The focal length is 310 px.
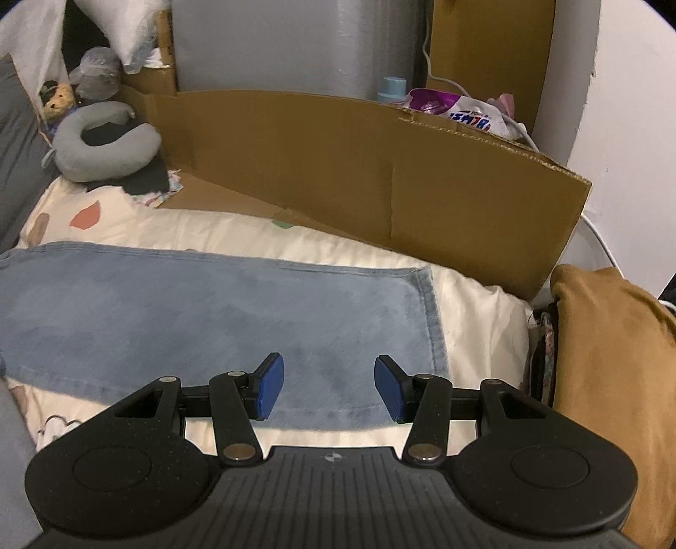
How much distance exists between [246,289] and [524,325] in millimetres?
367

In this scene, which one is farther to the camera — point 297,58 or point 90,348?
point 297,58

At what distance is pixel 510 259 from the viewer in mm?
375

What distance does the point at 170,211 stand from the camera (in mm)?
536

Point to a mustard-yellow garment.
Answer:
(613, 359)

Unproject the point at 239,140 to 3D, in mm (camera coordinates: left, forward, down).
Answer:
(192, 539, -288)

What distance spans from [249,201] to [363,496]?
625 millimetres

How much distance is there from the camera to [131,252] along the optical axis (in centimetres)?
43.7

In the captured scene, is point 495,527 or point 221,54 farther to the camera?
point 221,54

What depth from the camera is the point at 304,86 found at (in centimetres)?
44.7

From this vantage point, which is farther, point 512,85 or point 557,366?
point 512,85

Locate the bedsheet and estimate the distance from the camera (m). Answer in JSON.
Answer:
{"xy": [237, 228], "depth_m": 0.499}

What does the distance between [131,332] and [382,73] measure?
0.58 metres

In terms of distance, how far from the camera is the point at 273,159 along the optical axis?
1.721 feet

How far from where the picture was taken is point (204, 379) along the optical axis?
30.5 centimetres

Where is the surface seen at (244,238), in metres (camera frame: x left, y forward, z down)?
(0.150, 0.482, -0.081)

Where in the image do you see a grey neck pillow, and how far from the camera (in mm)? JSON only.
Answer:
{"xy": [106, 149], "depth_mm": 497}

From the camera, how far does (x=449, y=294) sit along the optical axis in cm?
38.9

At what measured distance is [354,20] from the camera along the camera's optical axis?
1.162 ft

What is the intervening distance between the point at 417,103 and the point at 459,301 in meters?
0.28
